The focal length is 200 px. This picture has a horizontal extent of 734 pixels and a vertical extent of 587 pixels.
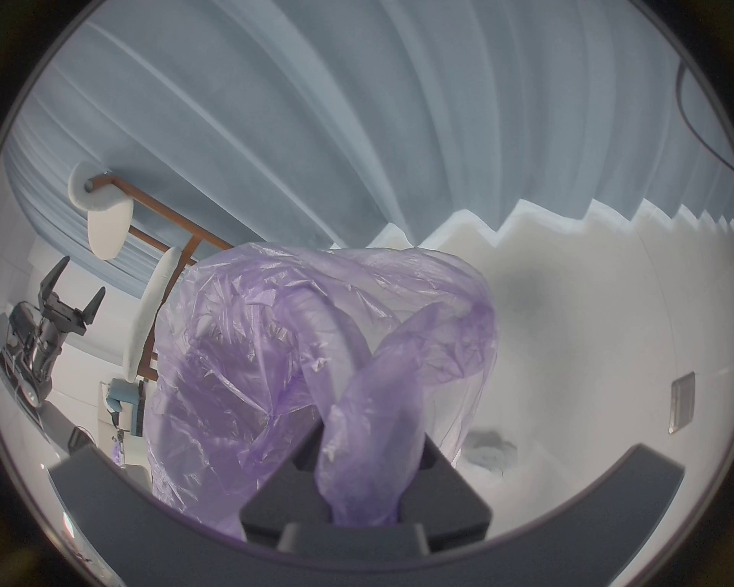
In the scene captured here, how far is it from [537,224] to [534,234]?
0.034 metres

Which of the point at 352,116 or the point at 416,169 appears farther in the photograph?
the point at 416,169

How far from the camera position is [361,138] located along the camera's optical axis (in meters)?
0.271

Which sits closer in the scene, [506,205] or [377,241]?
[506,205]

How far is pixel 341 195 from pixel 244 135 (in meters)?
0.243

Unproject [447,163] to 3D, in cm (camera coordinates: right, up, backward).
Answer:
(18.0, 28.8, -37.0)

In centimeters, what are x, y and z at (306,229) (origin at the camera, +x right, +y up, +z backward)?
(-17.9, 19.6, -56.7)

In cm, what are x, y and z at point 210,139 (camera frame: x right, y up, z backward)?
(-34.4, 34.1, -29.1)

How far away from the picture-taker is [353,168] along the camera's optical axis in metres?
0.394

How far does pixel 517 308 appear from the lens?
14.00 inches

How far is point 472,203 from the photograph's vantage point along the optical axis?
436mm

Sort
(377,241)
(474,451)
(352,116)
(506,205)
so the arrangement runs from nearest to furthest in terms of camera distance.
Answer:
1. (352,116)
2. (474,451)
3. (506,205)
4. (377,241)

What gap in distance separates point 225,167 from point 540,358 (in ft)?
2.586

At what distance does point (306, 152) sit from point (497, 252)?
0.484 m

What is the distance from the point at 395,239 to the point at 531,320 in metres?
0.421

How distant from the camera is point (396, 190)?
1.200 feet

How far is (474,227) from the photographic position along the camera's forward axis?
18.87 inches

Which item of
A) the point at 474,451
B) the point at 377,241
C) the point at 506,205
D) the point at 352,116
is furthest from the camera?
the point at 377,241

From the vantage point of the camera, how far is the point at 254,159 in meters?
0.305

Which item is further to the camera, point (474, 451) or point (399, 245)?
point (399, 245)

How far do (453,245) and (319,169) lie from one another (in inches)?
14.85

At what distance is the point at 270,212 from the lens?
0.480m

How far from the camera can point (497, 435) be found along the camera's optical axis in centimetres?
27.8
